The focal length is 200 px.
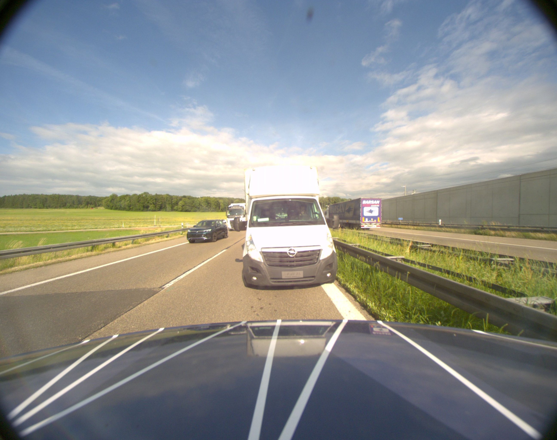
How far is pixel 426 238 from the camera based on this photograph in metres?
15.5

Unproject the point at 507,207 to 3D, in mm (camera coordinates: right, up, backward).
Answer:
(24396, 1568, -20936)

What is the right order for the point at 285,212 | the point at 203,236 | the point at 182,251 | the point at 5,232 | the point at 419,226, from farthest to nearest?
the point at 5,232 > the point at 419,226 > the point at 203,236 > the point at 182,251 > the point at 285,212

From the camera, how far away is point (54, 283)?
5.83 m

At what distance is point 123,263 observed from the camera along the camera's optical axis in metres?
8.30

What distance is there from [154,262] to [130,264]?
0.86 m

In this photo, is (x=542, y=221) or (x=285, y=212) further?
(x=542, y=221)

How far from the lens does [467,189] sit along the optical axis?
2522 cm

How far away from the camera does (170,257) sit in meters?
9.10

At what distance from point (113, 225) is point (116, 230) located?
16841 millimetres

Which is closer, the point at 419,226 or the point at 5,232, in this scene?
the point at 419,226

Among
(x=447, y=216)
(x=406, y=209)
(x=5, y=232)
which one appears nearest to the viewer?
(x=447, y=216)

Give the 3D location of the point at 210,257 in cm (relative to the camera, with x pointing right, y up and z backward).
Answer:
(-312, -159, -879)

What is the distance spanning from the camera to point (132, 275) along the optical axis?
6.41 m

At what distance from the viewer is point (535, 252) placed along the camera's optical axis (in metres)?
8.94

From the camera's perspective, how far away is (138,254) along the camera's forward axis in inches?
415

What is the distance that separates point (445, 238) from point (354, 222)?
10.6 metres

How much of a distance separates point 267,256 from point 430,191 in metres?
37.3

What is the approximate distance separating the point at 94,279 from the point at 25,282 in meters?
2.07

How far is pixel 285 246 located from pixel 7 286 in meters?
8.29

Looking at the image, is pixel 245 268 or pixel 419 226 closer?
pixel 245 268

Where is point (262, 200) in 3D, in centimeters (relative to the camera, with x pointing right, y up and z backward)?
(-43, 56, -496)

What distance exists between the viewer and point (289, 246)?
3.78 m
